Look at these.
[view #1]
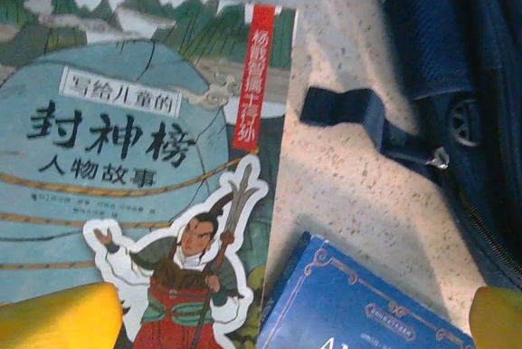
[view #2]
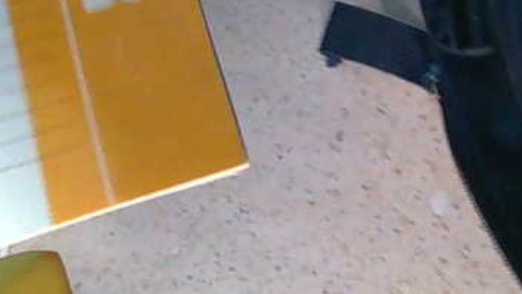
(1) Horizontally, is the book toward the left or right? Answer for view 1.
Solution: Right
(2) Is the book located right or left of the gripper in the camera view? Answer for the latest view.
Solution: Left
